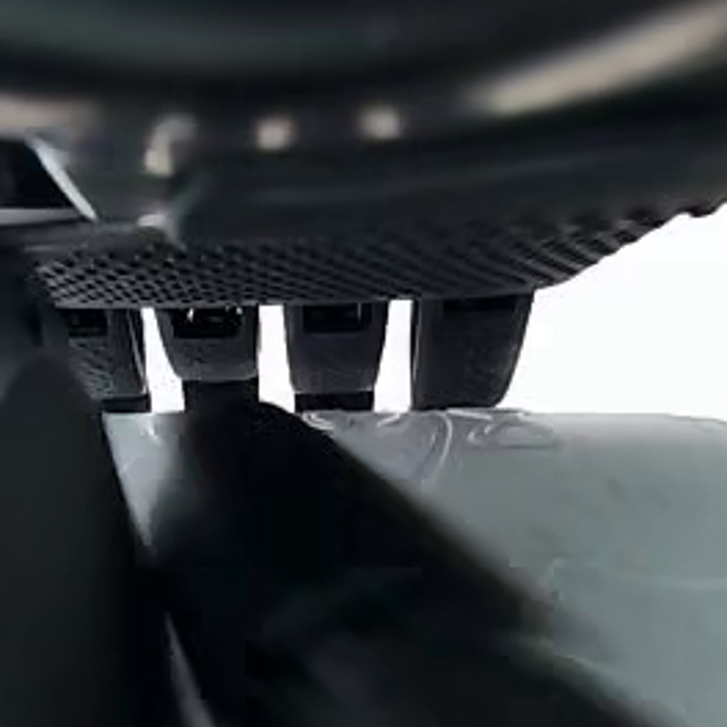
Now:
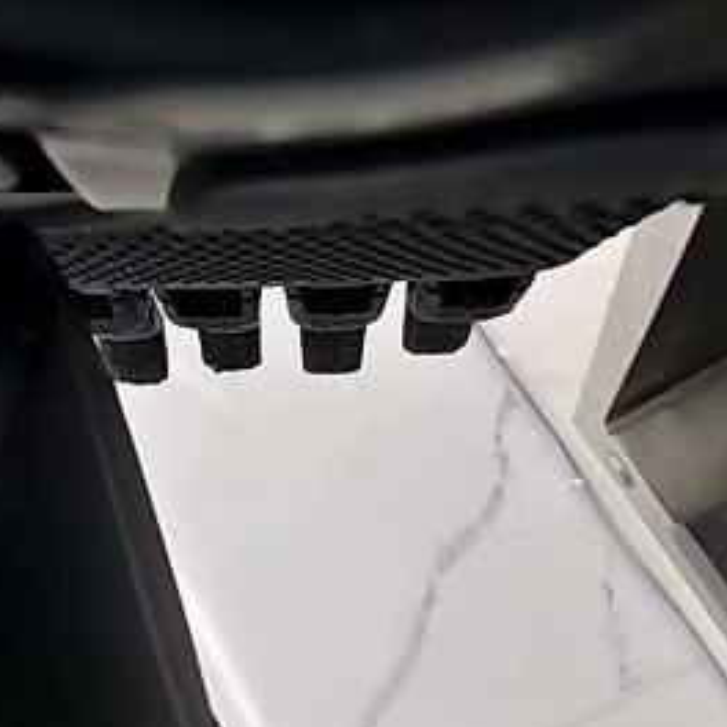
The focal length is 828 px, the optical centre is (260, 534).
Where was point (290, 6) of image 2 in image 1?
on the gripper
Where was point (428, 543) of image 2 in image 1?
out of view
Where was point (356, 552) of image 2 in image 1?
out of view
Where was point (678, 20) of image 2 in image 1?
on the gripper
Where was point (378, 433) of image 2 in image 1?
hidden
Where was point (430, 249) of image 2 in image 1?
on the gripper
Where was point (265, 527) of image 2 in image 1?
out of view
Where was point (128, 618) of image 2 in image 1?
on the gripper
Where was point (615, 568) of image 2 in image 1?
out of view
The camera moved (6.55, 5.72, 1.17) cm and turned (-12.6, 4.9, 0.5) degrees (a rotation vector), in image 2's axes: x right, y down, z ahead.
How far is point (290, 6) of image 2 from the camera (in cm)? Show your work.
Same point in image 1: it moves with the camera, so can't triangulate
Estimated depth ≈ 4.2 cm
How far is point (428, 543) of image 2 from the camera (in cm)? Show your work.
Same point in image 1: out of view, so can't triangulate
Estimated depth ≈ 65.6 cm
